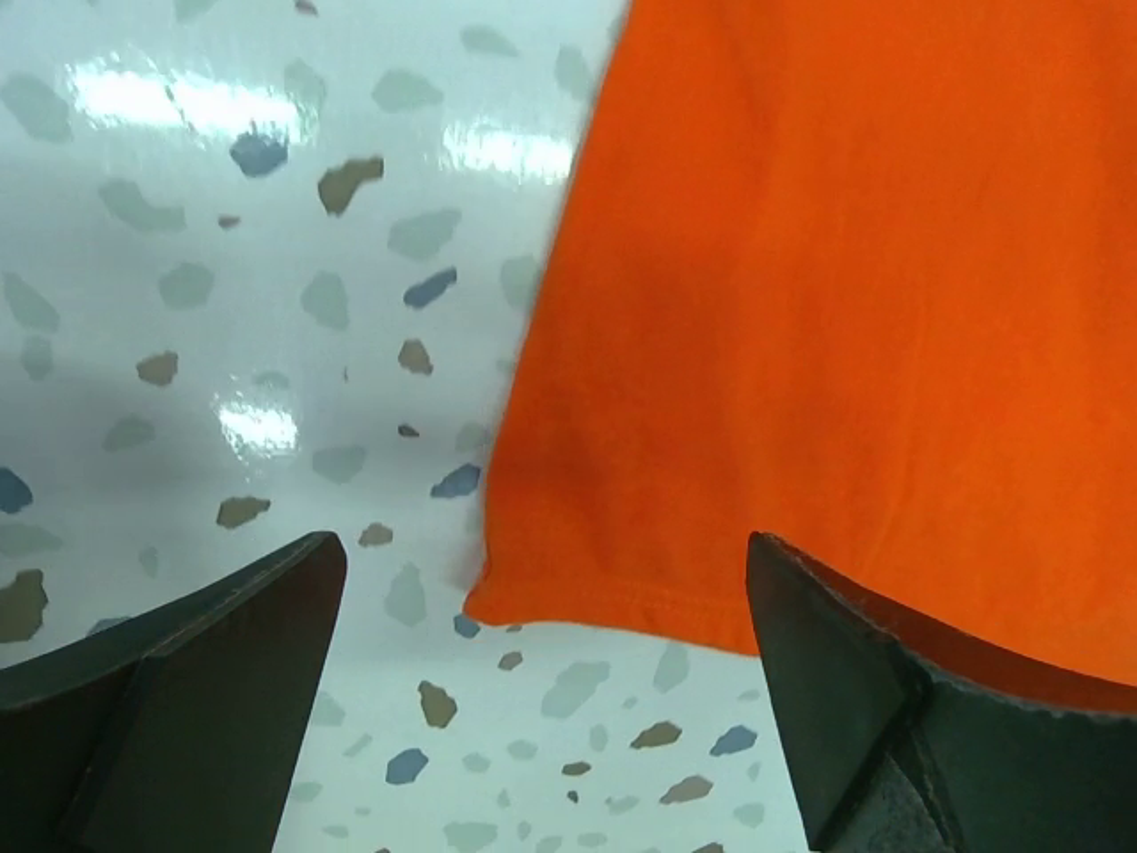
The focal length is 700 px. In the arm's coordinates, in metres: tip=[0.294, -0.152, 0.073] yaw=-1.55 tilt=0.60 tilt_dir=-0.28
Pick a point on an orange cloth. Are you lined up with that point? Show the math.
Orange cloth: pixel (835, 320)
Where the gripper would land if lowered vertically: (507, 456)
Error right in the picture ≈ 0.105 m
Error up in the picture ≈ 0.040 m
Picture right, in the arm's axes = (cos(yaw), sin(yaw)) = (cos(-1.55), sin(-1.55)) = (0.021, -1.000)
Picture up, in the arm's axes = (-sin(yaw), cos(yaw)) = (1.000, 0.021)
Move = error right * picture right + error up * picture up = 0.105 * (0.021, -1.000) + 0.040 * (1.000, 0.021) = (0.042, -0.104) m
Target = tip + move = (0.294, -0.152) + (0.042, -0.104) = (0.336, -0.256) m
Distance to move = sqrt(0.042^2 + (-0.104)^2) = 0.112 m
Lined up (within 0.02 m)? 0.112 >= 0.02, so no
